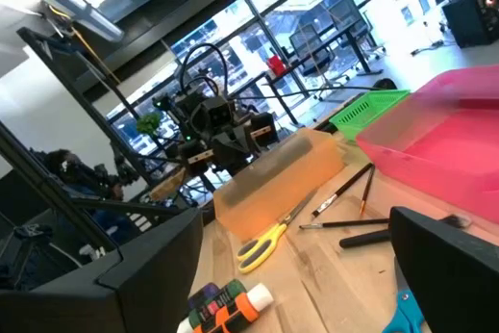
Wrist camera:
Q: Would you say the white cap at x=259, y=294 is left or right of the gripper?
A: left
Q: If I want the fingers aimed exactly at the blue scissors at x=408, y=318, how do I shift them without going forward?
A: 10.1 cm right, 14.9 cm down
Q: In the camera on the hand, the white cap at x=259, y=294 is how much up or down from the gripper center line?
A: 21.3 cm down
Q: What's the approach distance from the fingertips to the white cap at x=259, y=294?
A: 20.0 cm
Q: After going 6 cm forward, am I still short of the blue scissors at x=408, y=318?
A: yes
